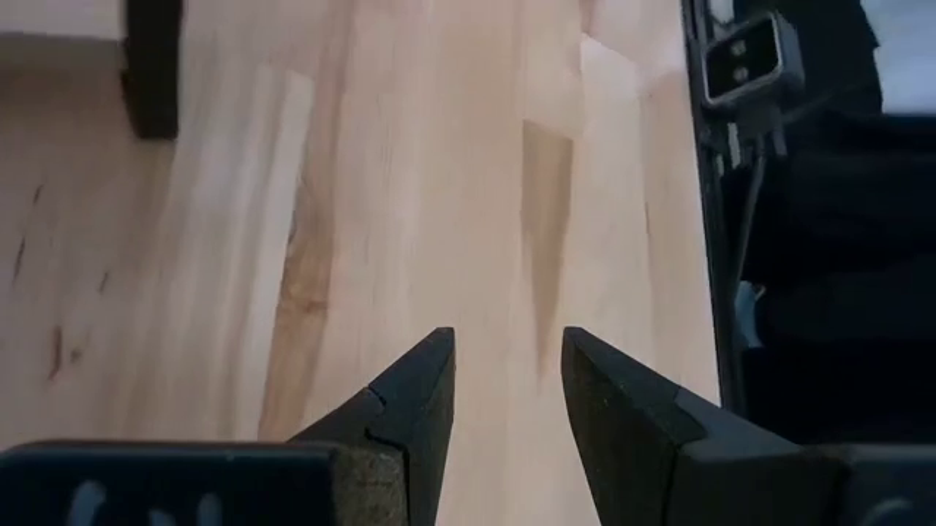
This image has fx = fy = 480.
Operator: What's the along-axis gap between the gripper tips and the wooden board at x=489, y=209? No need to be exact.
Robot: Estimated 10 cm.
